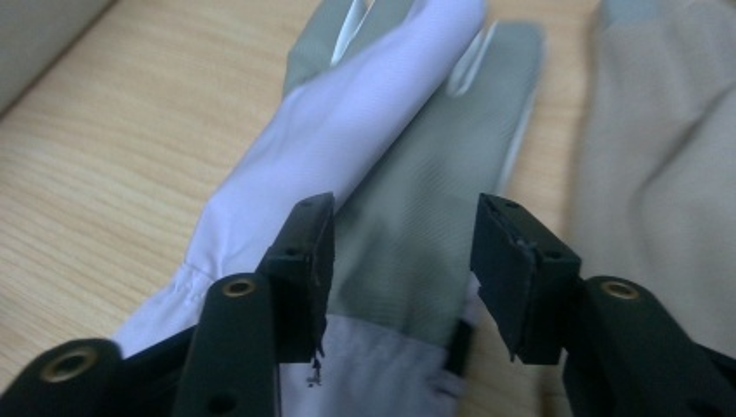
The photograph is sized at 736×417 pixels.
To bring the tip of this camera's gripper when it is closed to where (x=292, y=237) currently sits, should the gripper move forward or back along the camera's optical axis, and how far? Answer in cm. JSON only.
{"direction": "back", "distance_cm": 3.3}

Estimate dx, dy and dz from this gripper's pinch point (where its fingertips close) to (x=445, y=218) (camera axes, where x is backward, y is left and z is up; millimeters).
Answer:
(-16, -18, 3)

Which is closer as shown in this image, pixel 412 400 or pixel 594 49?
pixel 412 400

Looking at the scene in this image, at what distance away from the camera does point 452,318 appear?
0.111 meters

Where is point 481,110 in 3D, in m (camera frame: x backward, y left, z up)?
(-0.155, -0.047, 0.040)

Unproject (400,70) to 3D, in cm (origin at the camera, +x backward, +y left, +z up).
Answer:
(-13.4, -1.2, 4.9)

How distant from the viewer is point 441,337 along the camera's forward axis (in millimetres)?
109

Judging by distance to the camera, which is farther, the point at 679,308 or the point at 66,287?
the point at 66,287

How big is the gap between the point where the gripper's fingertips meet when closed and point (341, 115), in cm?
3.9

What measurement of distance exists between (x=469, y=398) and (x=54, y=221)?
19.8cm

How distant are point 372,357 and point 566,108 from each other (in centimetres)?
13.9

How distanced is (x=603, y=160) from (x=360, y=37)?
120 mm

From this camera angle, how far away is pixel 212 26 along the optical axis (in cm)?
23.3

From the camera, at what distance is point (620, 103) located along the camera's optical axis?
0.160m

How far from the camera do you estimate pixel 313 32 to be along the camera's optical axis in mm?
185

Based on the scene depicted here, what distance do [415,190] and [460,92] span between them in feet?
0.179

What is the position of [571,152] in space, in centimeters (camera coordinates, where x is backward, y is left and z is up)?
(-15.9, -8.7, 2.4)

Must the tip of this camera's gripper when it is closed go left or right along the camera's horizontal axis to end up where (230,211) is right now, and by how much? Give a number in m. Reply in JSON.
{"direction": "left", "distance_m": 0.051}

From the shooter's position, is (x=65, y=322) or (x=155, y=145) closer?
(x=65, y=322)

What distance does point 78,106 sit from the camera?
0.215m

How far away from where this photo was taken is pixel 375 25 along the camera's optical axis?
18.0 cm

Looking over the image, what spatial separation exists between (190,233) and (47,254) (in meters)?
0.068

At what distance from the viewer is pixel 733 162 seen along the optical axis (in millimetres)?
132

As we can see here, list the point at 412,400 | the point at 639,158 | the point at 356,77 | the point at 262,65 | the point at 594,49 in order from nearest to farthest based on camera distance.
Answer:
the point at 412,400 → the point at 356,77 → the point at 639,158 → the point at 594,49 → the point at 262,65

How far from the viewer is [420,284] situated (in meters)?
0.117

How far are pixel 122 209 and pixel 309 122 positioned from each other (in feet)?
0.376

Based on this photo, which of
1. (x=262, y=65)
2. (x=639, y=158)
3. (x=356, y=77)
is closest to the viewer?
(x=356, y=77)
